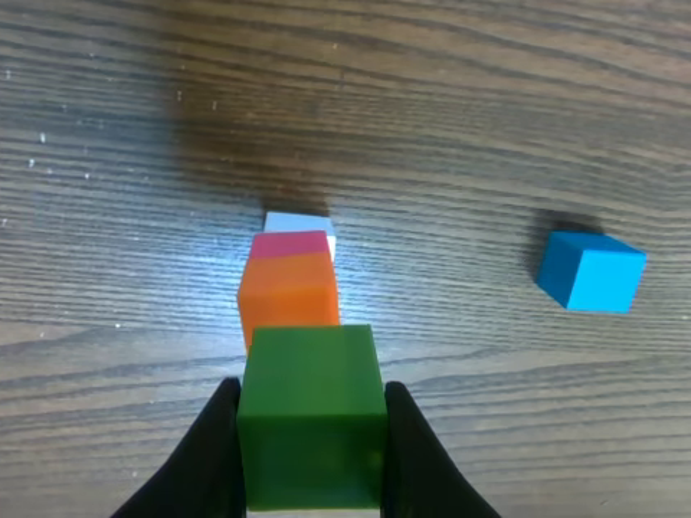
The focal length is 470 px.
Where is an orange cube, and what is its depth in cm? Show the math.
Pixel: (290, 305)
Opposite edges: (240, 306), (336, 282)
Span in the image = √((336 − 240)² + (306 − 282)²) = 99 px
True span ≈ 2.5 cm
Depth = focal length × true span ÷ span in the image = 470 × 2.5 ÷ 99 = 11.9 cm
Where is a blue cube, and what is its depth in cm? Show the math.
Pixel: (592, 271)
Opposite edges: (584, 311), (596, 234)
Span in the image = √((596 − 584)² + (311 − 234)²) = 78 px
True span ≈ 3.2 cm
Depth = focal length × true span ÷ span in the image = 470 × 3.2 ÷ 78 = 19.3 cm
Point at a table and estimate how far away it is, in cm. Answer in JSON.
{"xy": [32, 171], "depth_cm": 17.9}
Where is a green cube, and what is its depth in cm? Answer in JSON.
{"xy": [310, 396], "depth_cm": 8.7}
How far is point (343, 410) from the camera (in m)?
0.084
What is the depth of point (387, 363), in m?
0.219
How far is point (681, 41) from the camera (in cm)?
18.0
